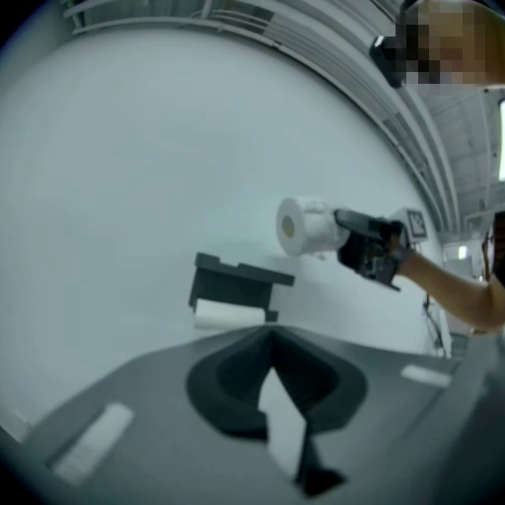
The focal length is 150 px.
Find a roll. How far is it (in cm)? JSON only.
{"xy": [307, 229], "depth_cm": 21.8}
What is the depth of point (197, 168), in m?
0.299
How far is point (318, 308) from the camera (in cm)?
39.2
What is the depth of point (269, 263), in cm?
34.6
